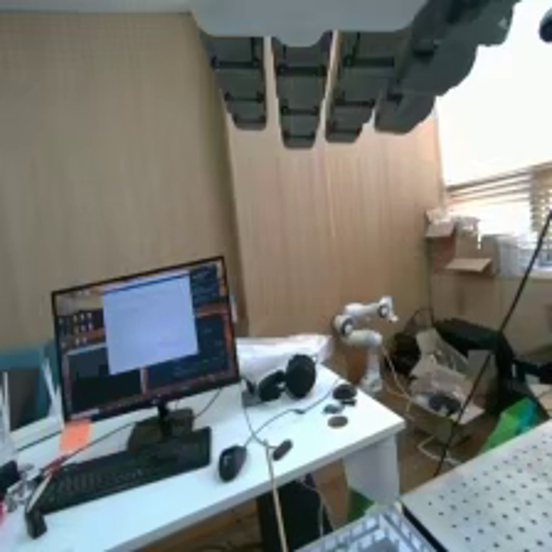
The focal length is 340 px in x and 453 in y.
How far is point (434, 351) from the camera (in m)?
2.612
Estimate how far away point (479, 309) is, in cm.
280.1
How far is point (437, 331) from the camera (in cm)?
262.8
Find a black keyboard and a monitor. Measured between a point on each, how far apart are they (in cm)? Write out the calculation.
Black keyboard: at (70, 486), depth ≈ 86.1 cm
Monitor: at (126, 343), depth ≈ 105.0 cm
Difference across the image ≈ 25.7 cm
Depth difference = 105.0 - 86.1 = 18.9 cm
Distance = sqrt(difference across the image^2 + depth difference^2) = sqrt(25.7^2 + 18.9^2) = 31.9 cm
